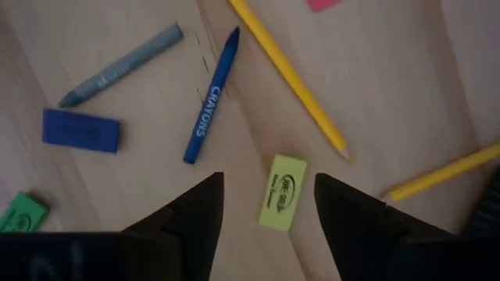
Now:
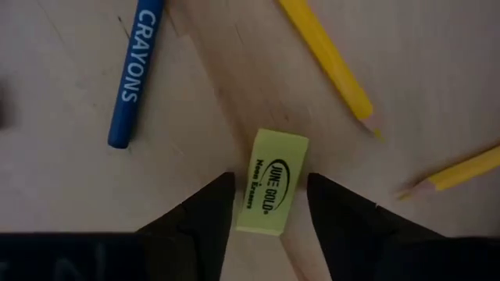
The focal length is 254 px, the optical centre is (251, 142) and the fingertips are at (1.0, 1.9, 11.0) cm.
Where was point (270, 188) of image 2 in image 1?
[282, 194]
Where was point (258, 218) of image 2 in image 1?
[273, 215]
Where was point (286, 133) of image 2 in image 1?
[293, 157]
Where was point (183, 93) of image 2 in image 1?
[230, 132]
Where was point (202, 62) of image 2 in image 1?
[242, 115]
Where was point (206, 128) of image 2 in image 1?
[243, 154]
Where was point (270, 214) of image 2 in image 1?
[282, 213]
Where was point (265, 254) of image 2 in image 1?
[277, 246]
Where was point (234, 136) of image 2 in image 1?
[260, 160]
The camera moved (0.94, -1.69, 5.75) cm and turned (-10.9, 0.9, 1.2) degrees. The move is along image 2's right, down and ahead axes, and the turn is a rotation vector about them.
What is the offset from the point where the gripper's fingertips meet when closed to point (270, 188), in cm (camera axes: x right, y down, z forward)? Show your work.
Same point in image 1: (282, 194)
Lens distortion: small
Without the rotation = (282, 194) rotated by (10.9, -0.9, -1.2) degrees = (278, 144)
Shift in y = 144 - 188 = -44 px
Pixels from centre = 144 - 142 = 2 px
Depth = (focal length · move down - pixels from centre · move ahead) / shift = (254 · (-1.69) - 2 · 5.75) / (-44) = (-429.26 - 11.5) / (-44) = -440.76 / (-44) = 10.0 cm
Right of the camera = (x - centre x) · depth / focal length = (270 - 251) · 10.0 / 254 = 0.7 cm
Down from the camera = (y - centre y) · depth / focal length = (188 - 142) · 10.0 / 254 = 1.8 cm
From the fingertips = (right, down, depth) - fingertips = (0.7, 1.8, 10.0) - (1.0, 1.9, 11.0) = (-0.3, -0.1, -1.0) cm
Between the fingers? yes
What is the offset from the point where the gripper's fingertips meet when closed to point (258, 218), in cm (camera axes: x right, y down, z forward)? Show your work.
Same point in image 1: (273, 215)
Lens distortion: small
Without the rotation = (273, 215) rotated by (10.9, -0.9, -1.2) degrees = (269, 164)
Shift in y = 164 - 218 = -54 px
Pixels from centre = 164 - 142 = 22 px
Depth = (focal length · move down - pixels from centre · move ahead) / shift = (254 · (-1.69) - 22 · 5.75) / (-54) = (-429.26 - 126.5) / (-54) = -555.76 / (-54) = 10.3 cm
Right of the camera = (x - centre x) · depth / focal length = (258 - 251) · 10.3 / 254 = 0.3 cm
Down from the camera = (y - centre y) · depth / focal length = (218 - 142) · 10.3 / 254 = 3.1 cm
From the fingertips = (right, down, depth) - fingertips = (0.3, 3.1, 10.3) - (1.0, 1.9, 11.0) = (-0.7, 1.2, -0.7) cm
Between the fingers? yes
